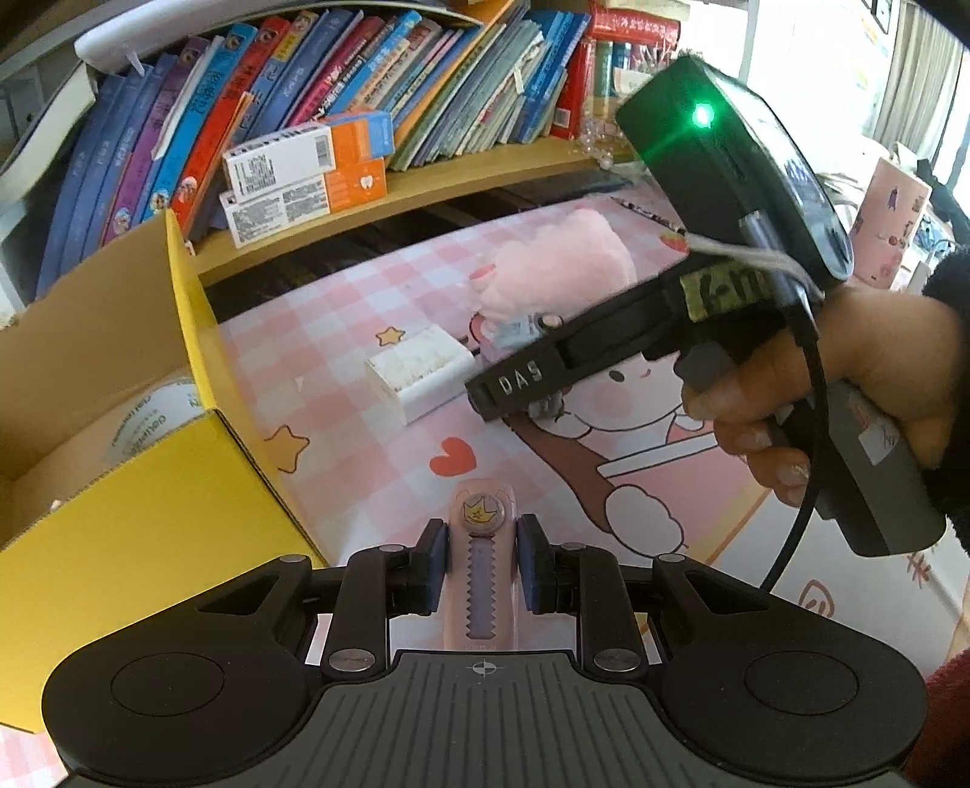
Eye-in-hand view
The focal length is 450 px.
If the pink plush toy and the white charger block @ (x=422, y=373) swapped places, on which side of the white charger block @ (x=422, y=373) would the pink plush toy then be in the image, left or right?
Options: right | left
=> left
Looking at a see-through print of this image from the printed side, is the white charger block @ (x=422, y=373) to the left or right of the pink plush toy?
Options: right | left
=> left
